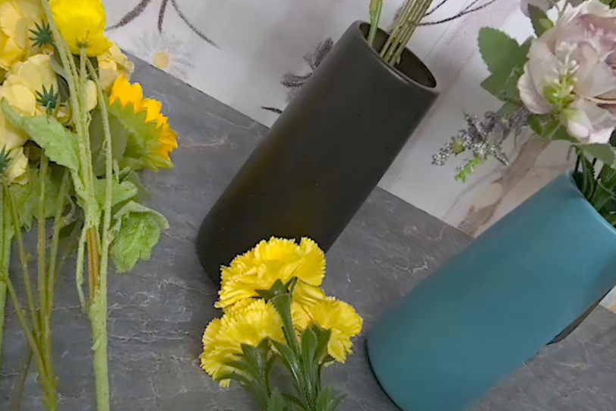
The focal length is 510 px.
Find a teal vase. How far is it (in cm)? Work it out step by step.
Pixel: (528, 277)
Opposite edges: (386, 392), (603, 218)
Apparent span = sqrt((603 - 386)^2 + (392 - 218)^2) = 278 px
Actual span ≈ 19.8 cm
Distance from the camera = focal length * actual span / apparent span = 510 * 19.8 / 278 = 36.3 cm
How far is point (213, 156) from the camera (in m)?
0.52
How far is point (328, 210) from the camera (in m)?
0.35
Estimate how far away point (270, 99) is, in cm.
63.3
